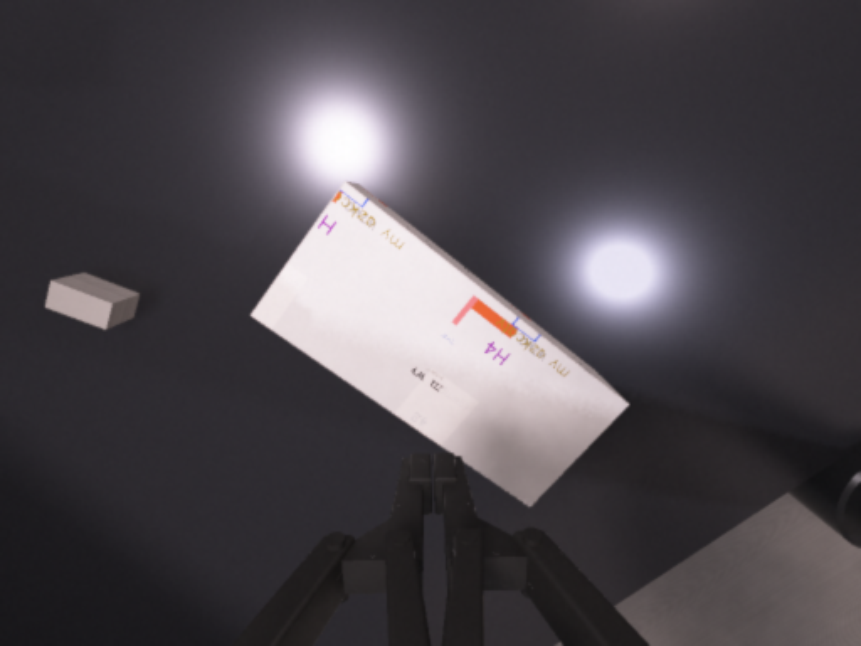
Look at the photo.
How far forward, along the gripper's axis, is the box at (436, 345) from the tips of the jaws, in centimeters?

11.9

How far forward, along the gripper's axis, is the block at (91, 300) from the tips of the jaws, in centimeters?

14.4

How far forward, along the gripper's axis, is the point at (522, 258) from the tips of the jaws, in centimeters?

17.7

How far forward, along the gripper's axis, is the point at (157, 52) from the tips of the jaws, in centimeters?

17.1

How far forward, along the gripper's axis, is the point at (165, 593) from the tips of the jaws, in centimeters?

17.6

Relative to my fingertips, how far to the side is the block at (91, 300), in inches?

8.1 to the left

